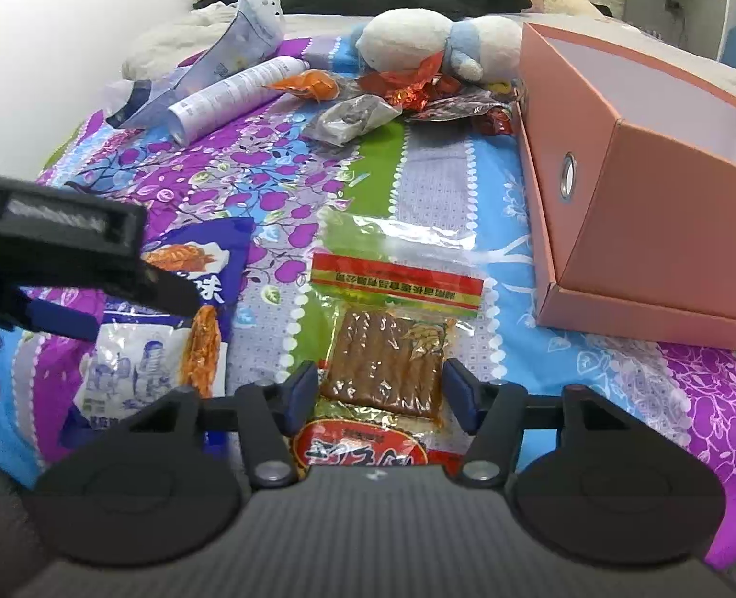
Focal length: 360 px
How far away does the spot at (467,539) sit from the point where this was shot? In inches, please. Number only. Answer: 1.6
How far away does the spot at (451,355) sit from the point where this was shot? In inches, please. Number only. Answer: 6.7
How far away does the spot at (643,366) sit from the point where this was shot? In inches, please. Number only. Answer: 5.7
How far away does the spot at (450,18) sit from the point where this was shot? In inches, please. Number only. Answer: 20.9
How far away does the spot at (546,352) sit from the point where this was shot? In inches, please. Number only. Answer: 6.5
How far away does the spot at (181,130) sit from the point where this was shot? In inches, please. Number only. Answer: 13.6
